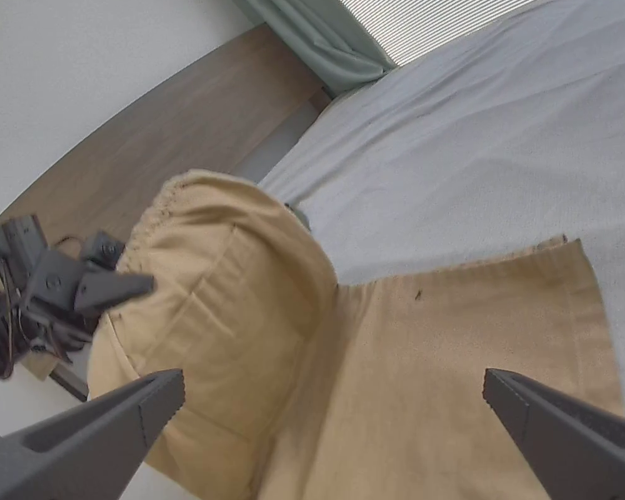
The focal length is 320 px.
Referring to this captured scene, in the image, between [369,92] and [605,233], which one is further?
[369,92]

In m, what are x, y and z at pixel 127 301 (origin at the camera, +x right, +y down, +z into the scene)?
(-0.115, 0.034, 0.189)

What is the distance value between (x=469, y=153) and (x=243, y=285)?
32.0cm

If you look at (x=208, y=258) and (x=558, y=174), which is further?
(x=558, y=174)

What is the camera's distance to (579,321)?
15.7cm

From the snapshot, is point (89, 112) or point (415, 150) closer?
point (415, 150)

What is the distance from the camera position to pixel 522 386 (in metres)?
0.075

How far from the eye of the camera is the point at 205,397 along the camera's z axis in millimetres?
193

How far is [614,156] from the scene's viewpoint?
0.203m

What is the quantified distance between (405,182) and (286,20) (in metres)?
1.063

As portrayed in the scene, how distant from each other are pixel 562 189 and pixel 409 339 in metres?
0.184

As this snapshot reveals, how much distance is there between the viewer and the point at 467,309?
0.751ft

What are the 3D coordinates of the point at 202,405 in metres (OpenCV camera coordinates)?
(-0.069, 0.099, 0.192)

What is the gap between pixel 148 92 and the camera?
0.940 m

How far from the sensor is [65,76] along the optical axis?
80.7 cm

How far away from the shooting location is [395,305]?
28.0 centimetres

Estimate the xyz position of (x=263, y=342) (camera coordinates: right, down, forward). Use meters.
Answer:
(-0.035, 0.067, 0.230)

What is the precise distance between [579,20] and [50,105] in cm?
138.2

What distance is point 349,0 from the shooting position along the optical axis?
1.027m

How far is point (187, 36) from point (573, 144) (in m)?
1.305

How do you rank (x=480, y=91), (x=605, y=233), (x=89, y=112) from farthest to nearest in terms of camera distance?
(x=89, y=112), (x=480, y=91), (x=605, y=233)

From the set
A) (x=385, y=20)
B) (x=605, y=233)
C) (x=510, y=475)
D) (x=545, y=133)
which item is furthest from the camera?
(x=385, y=20)

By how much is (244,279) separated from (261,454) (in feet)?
0.484
